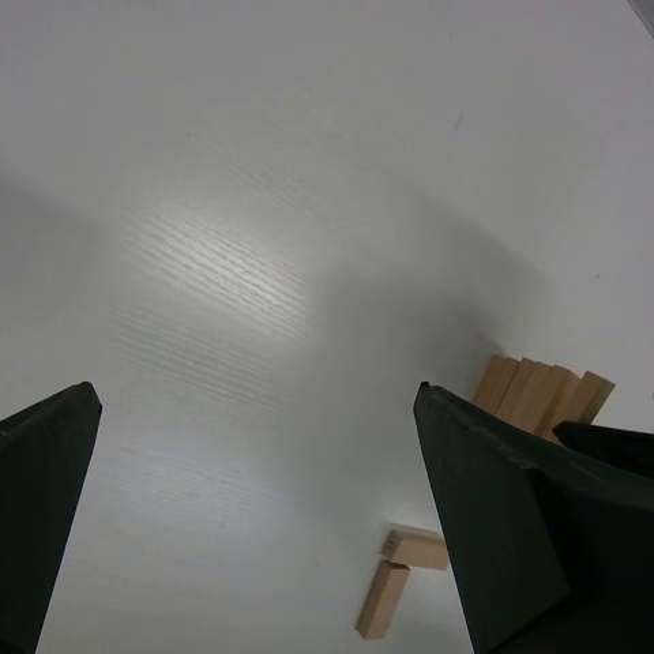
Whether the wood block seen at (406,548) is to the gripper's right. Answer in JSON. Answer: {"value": true}
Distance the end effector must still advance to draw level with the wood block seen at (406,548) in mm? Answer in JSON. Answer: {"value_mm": 74}
